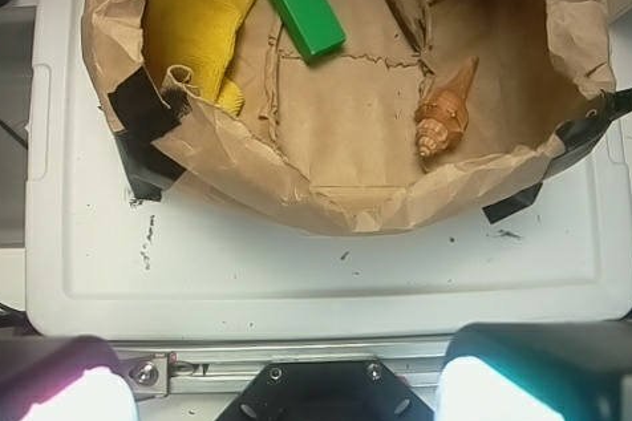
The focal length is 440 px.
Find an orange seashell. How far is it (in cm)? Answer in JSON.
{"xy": [448, 114], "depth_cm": 26.6}
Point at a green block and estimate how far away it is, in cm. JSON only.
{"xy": [304, 8], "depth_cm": 27.8}
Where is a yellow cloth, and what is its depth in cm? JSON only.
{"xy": [194, 3], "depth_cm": 26.7}
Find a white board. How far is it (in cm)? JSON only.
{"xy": [263, 272], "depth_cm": 28.2}
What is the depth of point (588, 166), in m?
0.282
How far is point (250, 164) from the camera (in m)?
0.167
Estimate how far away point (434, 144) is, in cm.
27.0
